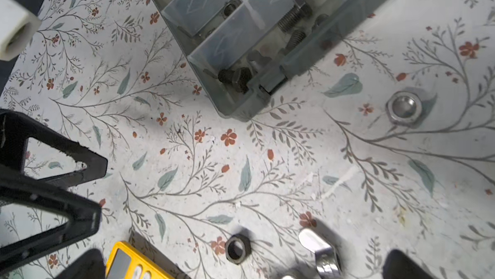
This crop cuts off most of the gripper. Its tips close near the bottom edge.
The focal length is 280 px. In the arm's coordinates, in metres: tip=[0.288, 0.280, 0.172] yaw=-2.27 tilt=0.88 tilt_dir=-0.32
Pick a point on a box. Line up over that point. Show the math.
Box: at (327, 42)
Where the gripper would land: (318, 231)
Gap right in the picture ~ 0.024 m
Gap up in the picture ~ 0.143 m
Picture right, in the arm's axes = (cos(yaw), sin(yaw)) = (cos(-2.27), sin(-2.27)) = (-0.644, -0.765)
Picture up, in the arm's axes = (-sin(yaw), cos(yaw)) = (0.765, -0.644)
Move = gap right * picture right + gap up * picture up = 0.024 * (-0.644, -0.765) + 0.143 * (0.765, -0.644) = (0.094, -0.110) m
New position = tip + move = (0.288, 0.280) + (0.094, -0.110) = (0.382, 0.170) m
Length of the move = sqrt(0.094**2 + (-0.110)**2) = 0.145 m
Lined up to begin with (within 0.02 m)? 0.145 >= 0.02, so no
